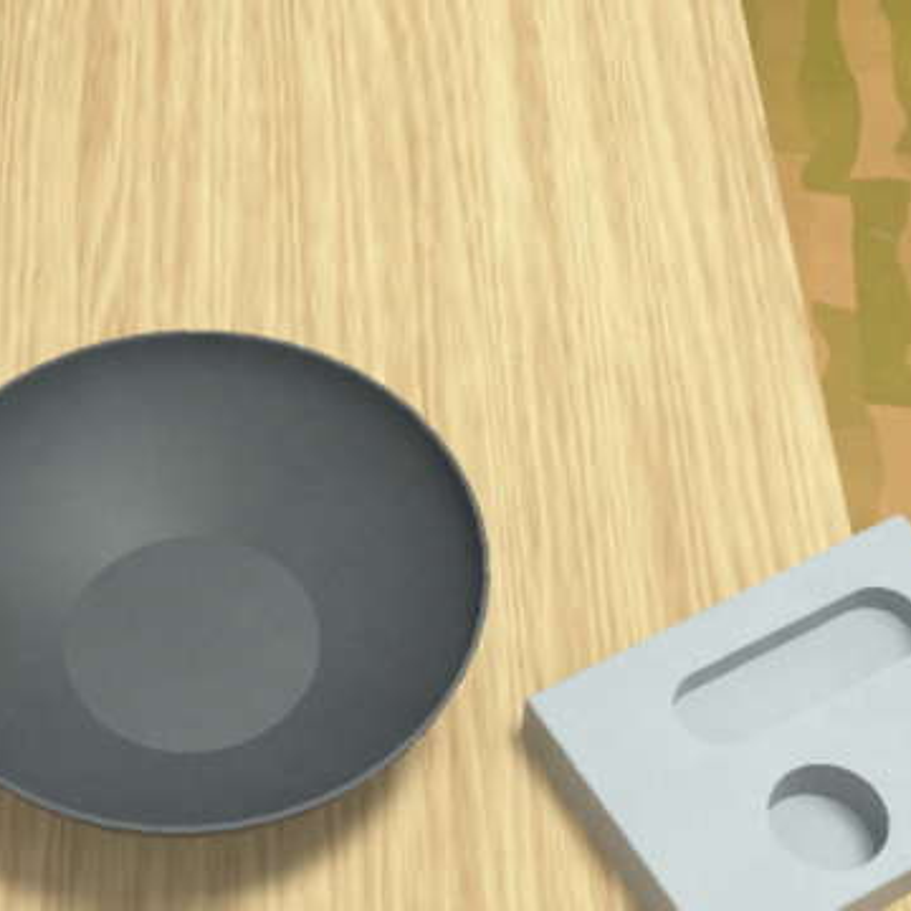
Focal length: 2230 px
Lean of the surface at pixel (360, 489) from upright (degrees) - 52 degrees
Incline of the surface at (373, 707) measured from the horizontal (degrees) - 36 degrees
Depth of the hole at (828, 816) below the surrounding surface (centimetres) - 1.6 centimeters
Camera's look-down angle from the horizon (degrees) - 53 degrees
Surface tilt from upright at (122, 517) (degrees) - 61 degrees
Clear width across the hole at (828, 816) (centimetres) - 3.0 centimeters
